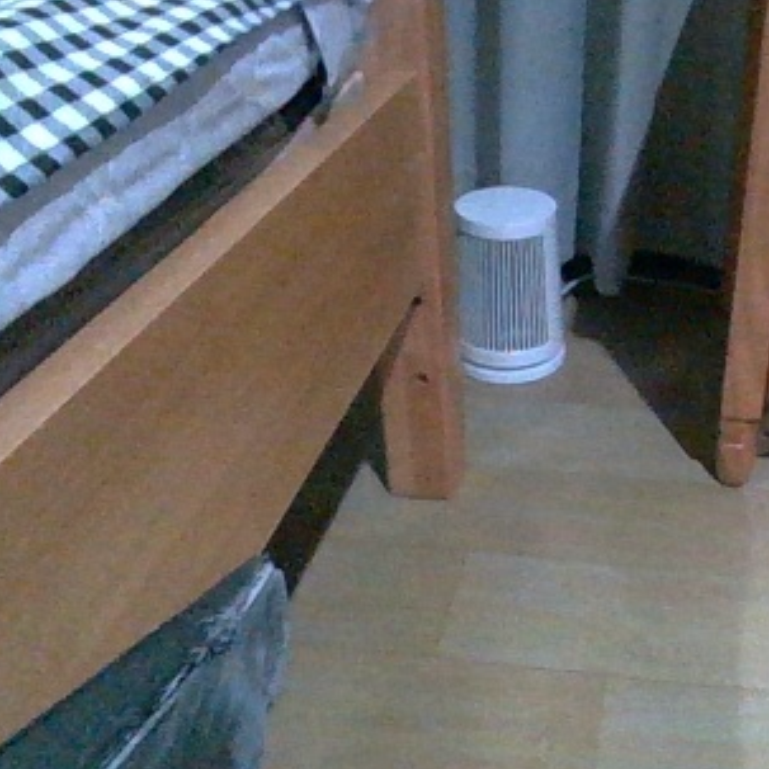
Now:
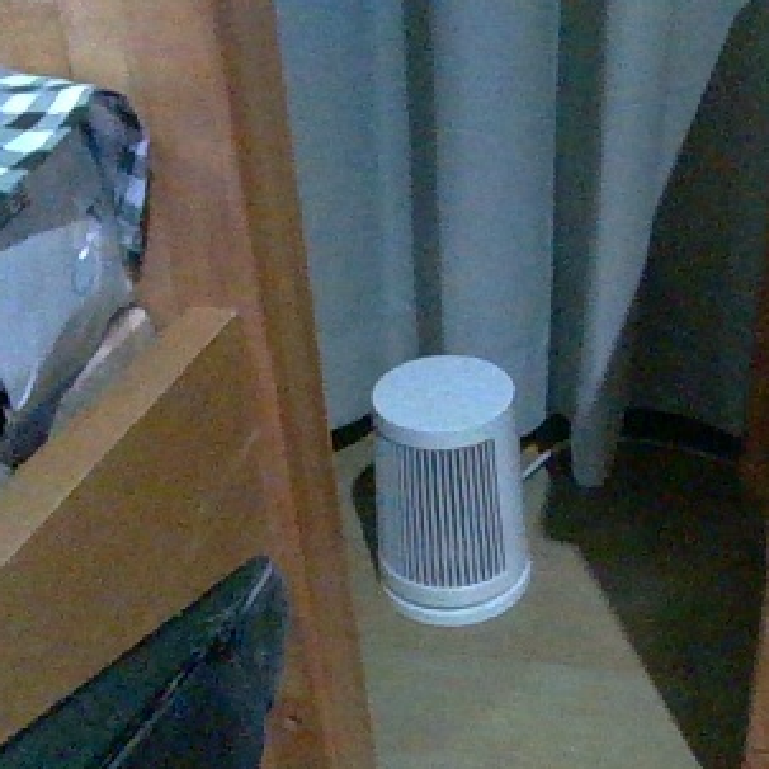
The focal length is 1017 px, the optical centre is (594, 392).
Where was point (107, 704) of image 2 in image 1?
on the gripper
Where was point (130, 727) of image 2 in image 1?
on the gripper
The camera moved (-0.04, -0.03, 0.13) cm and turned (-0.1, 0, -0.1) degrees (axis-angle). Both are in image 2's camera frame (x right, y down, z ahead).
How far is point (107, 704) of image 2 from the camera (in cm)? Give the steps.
Same point in image 1: it moves with the camera, so can't triangulate
Depth ~ 7.7 cm
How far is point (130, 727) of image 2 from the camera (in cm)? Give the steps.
Same point in image 1: it moves with the camera, so can't triangulate
Depth ~ 7.5 cm
